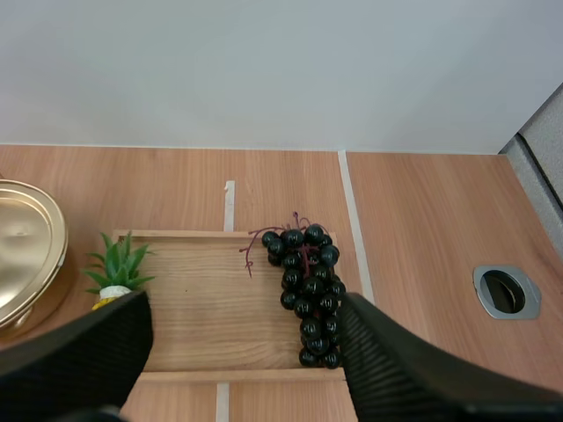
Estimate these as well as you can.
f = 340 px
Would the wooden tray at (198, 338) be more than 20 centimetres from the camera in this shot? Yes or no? yes
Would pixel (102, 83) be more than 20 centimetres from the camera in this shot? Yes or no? yes
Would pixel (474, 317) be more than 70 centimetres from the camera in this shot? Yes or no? no
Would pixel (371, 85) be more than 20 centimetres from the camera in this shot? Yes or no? yes
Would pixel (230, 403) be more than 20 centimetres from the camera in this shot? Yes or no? yes
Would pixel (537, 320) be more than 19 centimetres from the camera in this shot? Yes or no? yes
